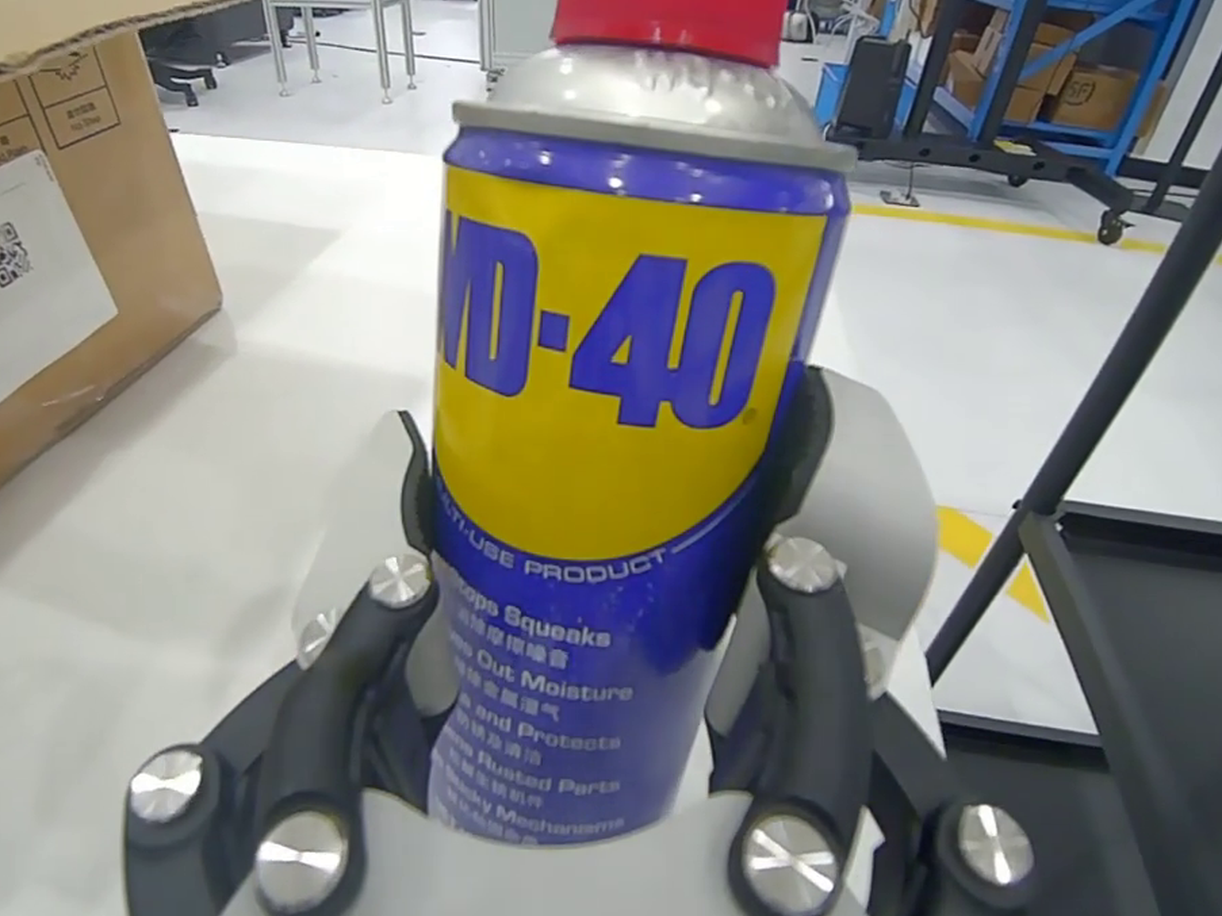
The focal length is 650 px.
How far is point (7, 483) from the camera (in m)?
0.254
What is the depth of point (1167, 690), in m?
0.411
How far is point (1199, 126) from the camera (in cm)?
222.4
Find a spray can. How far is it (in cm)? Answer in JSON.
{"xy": [647, 207], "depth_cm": 7.6}
